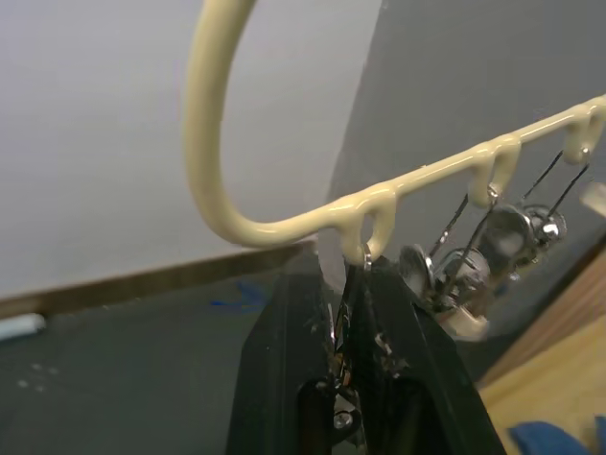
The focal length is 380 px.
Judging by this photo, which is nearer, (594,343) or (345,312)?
(345,312)

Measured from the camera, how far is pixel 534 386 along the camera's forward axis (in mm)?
315

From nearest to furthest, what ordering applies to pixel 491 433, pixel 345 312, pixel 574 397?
pixel 491 433
pixel 345 312
pixel 574 397

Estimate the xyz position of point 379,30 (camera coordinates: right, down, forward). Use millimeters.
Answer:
(169, -438, 826)

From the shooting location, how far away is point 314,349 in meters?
0.064

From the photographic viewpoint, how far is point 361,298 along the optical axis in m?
0.074

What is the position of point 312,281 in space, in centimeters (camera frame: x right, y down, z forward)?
(0.2, 1.1, 7.7)

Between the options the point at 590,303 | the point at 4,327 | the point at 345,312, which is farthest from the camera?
the point at 4,327

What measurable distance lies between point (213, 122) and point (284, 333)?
0.127 feet

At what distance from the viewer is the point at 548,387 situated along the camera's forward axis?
317 mm

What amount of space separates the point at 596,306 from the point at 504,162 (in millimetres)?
452

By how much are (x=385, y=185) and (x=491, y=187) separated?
0.129 feet

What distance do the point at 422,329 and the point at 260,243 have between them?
35 millimetres

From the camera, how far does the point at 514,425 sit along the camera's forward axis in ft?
0.934

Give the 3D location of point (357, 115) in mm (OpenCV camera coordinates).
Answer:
(135, -280, 936)

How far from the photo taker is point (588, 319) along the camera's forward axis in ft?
1.382

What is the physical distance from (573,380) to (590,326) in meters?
0.088

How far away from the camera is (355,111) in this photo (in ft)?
3.075

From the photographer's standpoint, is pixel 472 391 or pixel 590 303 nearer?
pixel 472 391

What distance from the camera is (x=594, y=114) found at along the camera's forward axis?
0.118 metres

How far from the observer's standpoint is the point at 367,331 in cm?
6.9

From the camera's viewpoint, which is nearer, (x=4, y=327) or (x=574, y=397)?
(x=574, y=397)

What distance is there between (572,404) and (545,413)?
32 millimetres
